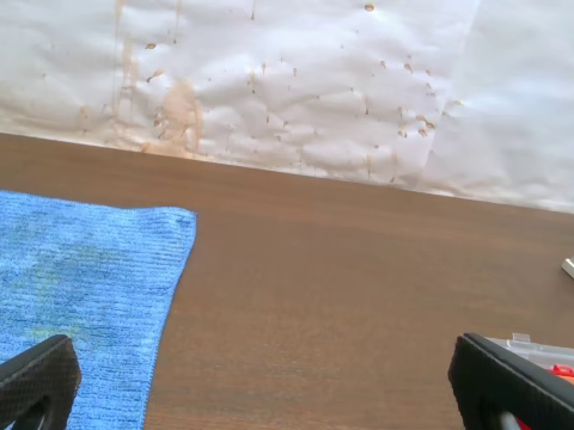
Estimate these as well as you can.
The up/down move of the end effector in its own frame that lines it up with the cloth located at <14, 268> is 12.0 cm down.
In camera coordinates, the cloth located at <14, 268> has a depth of 34.3 cm.
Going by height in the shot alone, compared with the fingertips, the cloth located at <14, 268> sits higher.
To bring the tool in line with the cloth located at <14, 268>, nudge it left.
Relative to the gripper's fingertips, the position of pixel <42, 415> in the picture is lower.
